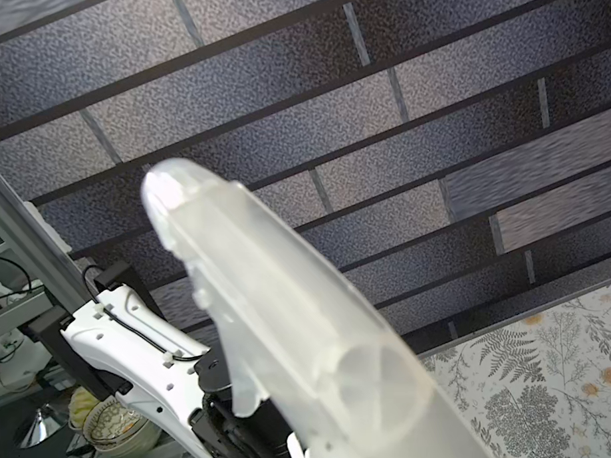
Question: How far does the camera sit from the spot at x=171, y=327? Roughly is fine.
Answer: 422mm

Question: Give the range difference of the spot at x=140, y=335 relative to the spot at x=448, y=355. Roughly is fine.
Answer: -303mm

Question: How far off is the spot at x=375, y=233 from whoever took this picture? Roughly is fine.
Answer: 716mm

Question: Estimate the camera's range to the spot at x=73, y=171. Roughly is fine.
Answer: 690mm

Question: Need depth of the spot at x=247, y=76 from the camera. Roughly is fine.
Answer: 625mm

